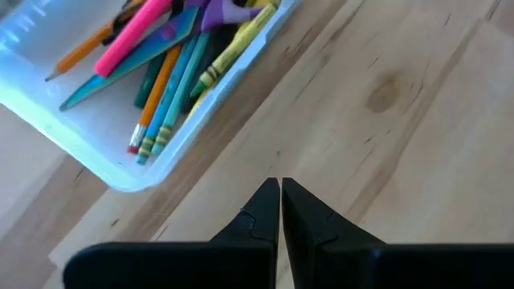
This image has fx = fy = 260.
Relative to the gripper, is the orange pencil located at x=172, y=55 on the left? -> Yes
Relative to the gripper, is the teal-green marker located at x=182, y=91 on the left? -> Yes
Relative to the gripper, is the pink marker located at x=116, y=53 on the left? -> Yes
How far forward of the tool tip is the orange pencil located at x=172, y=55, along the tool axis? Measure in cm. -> Close to 9.4 cm.
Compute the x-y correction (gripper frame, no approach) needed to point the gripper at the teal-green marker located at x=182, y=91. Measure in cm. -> Move the gripper 6.2 cm to the left and 3.1 cm up.
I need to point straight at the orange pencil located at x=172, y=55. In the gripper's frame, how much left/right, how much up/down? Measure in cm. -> Aligning the claw with the orange pencil located at x=172, y=55 in the gripper frame takes 7.1 cm to the left and 5.3 cm up.
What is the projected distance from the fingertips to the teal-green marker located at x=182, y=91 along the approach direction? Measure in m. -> Approximately 0.082 m.
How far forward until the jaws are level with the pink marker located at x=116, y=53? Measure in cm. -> Around 8.4 cm to go.
